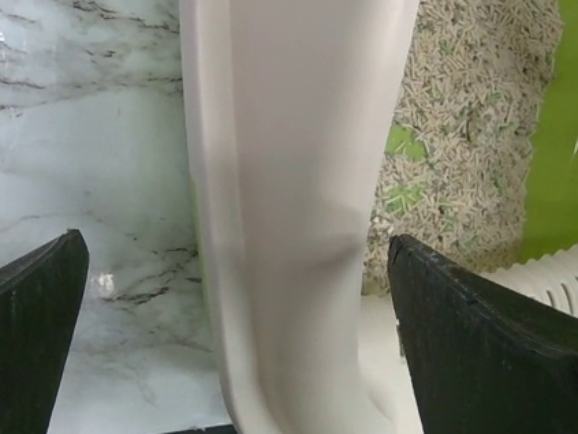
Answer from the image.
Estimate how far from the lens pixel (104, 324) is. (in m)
The depth is 0.238 m.
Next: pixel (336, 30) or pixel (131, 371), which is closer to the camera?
The nearer one is pixel (336, 30).
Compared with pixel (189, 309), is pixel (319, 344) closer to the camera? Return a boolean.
true
